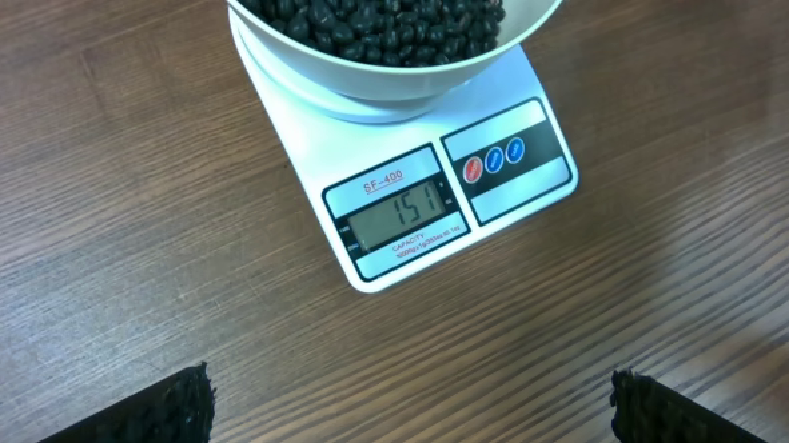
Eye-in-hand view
Does the end effector need a leftward or rightward shift to align with the bowl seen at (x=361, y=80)?
Left, I think.

I'm the arm. In my wrist camera, how far is the bowl above or below where I'm pointing (inches)?
That's 2.1 in up, gripper frame.

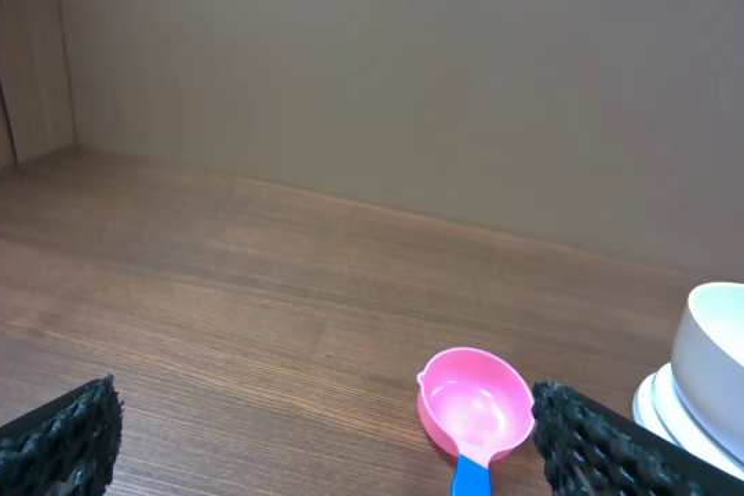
Does the end effector need a leftward or rightward shift to align with the pink scoop?
Right, I think.

I'm the arm. In my wrist camera, how far is the handle above or below where I'm pointing (inches)?
That's 5.9 in down, gripper frame.

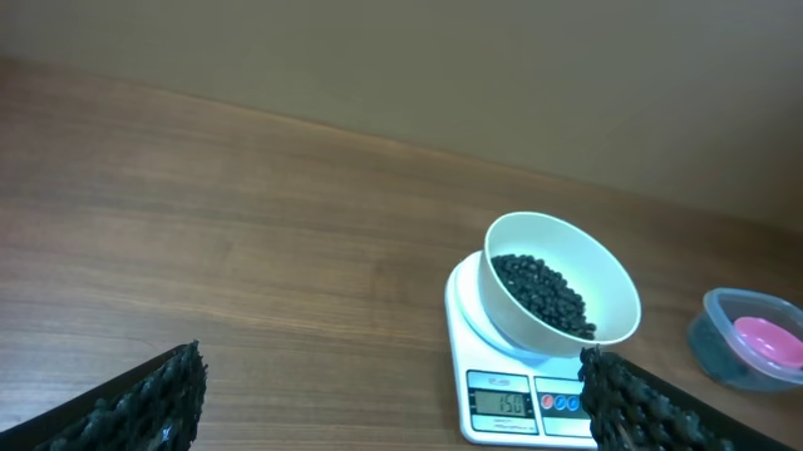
Does the end effector need a leftward or rightward shift to align with the scale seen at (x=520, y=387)?
Right, I think.

I'm the arm. In my wrist camera, how far is the scale above or below where I'm pointing (inches)?
That's 9.5 in down, gripper frame.

